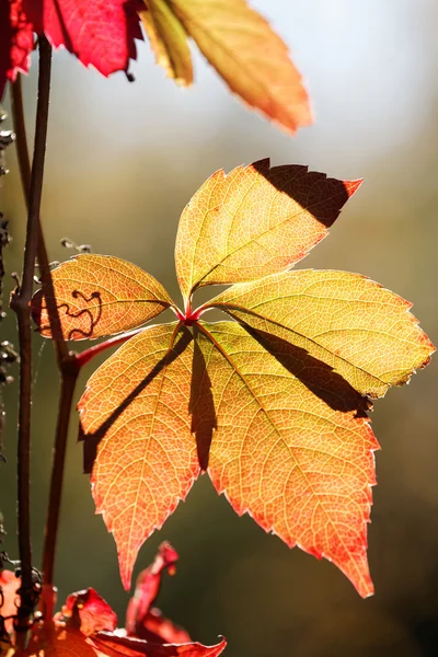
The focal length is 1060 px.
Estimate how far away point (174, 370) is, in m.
0.226
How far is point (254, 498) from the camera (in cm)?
22.0
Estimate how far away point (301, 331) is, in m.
0.226
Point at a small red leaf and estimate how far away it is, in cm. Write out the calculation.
Position in the image: (147, 598)
Edge pixels: (151, 641), (161, 543)
Size in pixels = √((161 - 151)² + (641 - 543)²) = 99 px
Actual size ≈ 2.6 cm
Depth = focal length · actual size / size in pixels = 1060 · 2.6 / 99 = 27.8 cm
